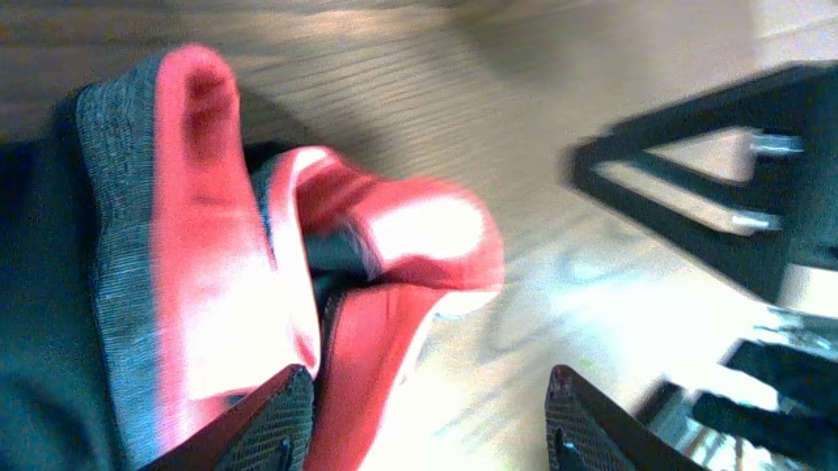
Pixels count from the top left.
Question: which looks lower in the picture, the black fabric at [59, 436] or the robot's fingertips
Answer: The black fabric at [59, 436]

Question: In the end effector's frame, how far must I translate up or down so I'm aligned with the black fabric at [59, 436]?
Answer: 0.072 m down

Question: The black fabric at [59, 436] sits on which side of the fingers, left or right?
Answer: Left

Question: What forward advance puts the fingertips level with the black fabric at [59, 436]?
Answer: Approximately 0.044 m

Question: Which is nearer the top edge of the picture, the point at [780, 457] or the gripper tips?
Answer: The gripper tips

